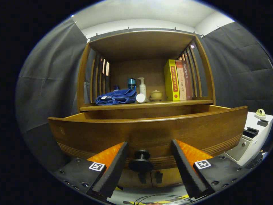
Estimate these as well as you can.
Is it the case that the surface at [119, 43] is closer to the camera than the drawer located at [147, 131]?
No
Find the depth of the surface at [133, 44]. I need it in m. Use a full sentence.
Relative to the camera, the surface at [133, 44] sits at a depth of 0.456 m.
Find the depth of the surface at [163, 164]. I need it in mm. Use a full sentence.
Relative to the camera, the surface at [163, 164] sits at a depth of 138 mm.
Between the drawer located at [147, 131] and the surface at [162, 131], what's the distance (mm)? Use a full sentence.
The real-world distance between the drawer located at [147, 131] and the surface at [162, 131] is approximately 24 mm.
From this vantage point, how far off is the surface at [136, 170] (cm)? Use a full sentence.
The distance from the camera to the surface at [136, 170] is 11.0 cm.
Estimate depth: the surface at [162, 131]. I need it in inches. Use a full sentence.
Relative to the camera, the surface at [162, 131] sits at a depth of 5.4 in.
